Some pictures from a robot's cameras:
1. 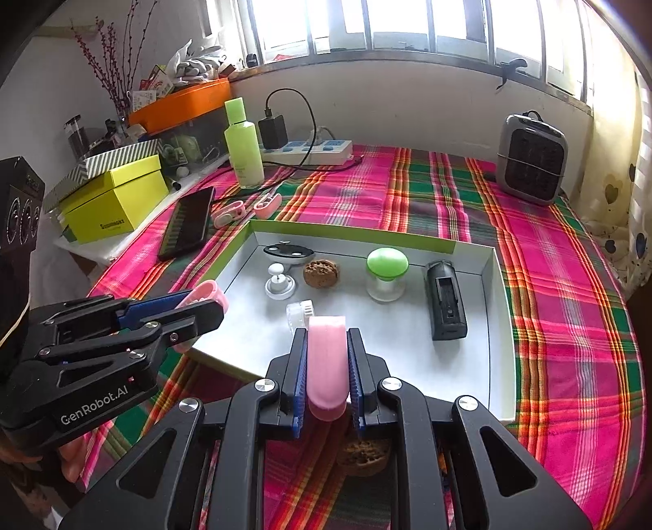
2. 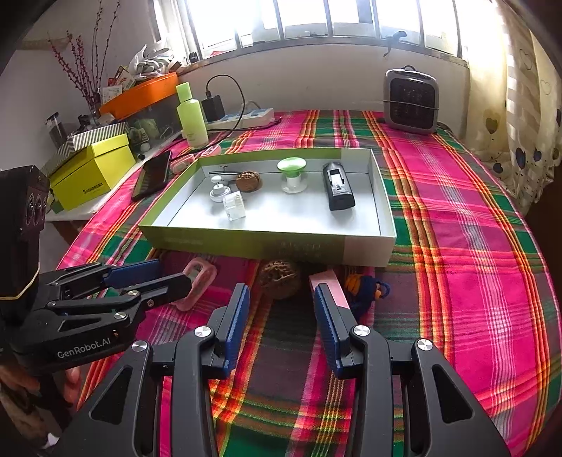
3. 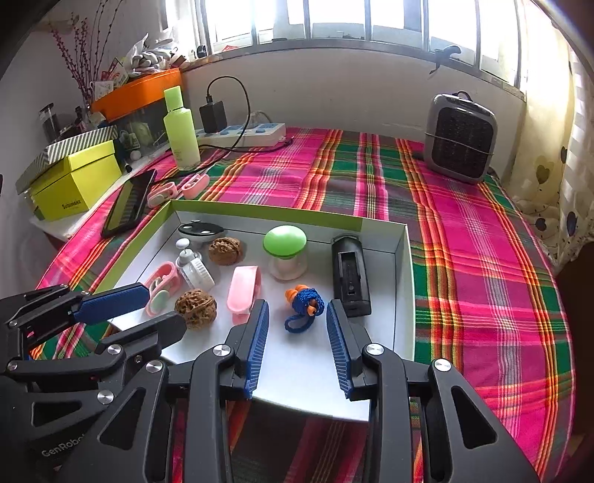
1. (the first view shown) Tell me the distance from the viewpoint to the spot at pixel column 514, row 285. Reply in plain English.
Depth: 19.0 cm.
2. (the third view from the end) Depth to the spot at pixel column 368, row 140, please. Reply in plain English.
The depth is 53.0 cm.
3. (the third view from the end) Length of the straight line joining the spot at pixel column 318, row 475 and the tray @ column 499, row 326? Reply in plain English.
It comes to 15.8 cm.
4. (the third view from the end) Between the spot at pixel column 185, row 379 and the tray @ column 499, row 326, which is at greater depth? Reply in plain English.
the spot at pixel column 185, row 379
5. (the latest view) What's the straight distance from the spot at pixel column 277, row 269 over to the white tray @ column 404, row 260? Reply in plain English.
My estimate is 10.0 cm.
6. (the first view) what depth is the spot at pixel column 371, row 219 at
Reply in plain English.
About 27.9 cm from the camera.
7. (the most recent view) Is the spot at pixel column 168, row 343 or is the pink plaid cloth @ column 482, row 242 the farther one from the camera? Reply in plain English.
The pink plaid cloth @ column 482, row 242 is deeper.
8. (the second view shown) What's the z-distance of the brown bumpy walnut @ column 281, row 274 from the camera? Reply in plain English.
Somewhere near 14.4 cm.
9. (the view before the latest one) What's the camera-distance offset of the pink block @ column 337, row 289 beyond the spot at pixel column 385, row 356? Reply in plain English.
The pink block @ column 337, row 289 sits 7.1 cm further back.
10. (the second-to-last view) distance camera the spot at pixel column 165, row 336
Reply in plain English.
Somewhere near 14.5 cm.
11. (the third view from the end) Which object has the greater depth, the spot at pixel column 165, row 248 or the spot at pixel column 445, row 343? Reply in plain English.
The spot at pixel column 165, row 248, it's more distant.
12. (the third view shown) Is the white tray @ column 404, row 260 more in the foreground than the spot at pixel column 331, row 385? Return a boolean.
false
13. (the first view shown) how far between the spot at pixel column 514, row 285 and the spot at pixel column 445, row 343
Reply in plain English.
Approximately 10.4 cm.
